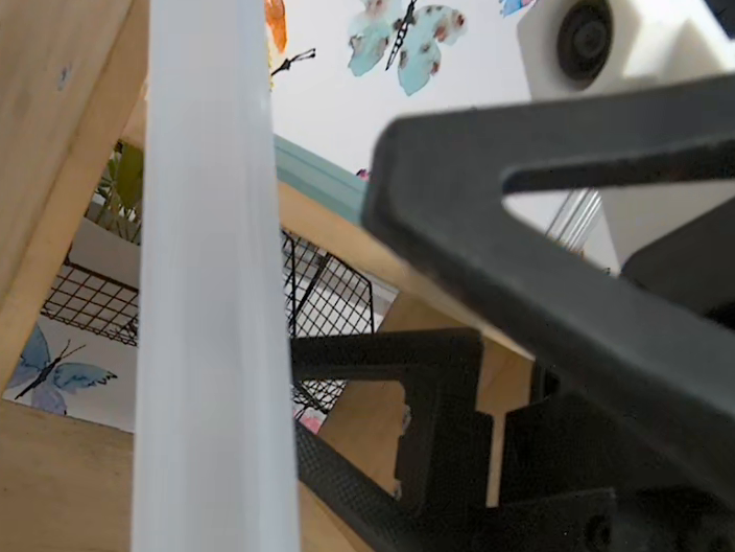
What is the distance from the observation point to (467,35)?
2.714 ft

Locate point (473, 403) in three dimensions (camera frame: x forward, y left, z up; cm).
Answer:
(16.7, -2.2, -2.8)

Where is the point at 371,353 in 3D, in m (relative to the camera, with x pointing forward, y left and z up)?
(0.159, 0.000, -0.017)

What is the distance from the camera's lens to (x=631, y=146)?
0.282 feet

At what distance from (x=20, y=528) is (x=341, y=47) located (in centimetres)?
54.4

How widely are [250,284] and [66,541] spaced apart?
1.076ft

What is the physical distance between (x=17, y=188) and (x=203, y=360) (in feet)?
0.653

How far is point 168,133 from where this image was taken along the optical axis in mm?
93

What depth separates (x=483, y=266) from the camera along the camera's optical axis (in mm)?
76

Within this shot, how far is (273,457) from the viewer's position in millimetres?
77

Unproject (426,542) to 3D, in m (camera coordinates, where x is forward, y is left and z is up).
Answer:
(0.153, -0.011, -0.054)

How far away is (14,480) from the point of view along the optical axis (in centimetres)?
36.3

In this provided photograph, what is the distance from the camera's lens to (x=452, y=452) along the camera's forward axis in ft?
0.532

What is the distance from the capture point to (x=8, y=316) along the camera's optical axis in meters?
0.221

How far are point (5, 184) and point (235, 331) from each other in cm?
21.5

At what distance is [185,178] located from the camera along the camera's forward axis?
0.090 meters
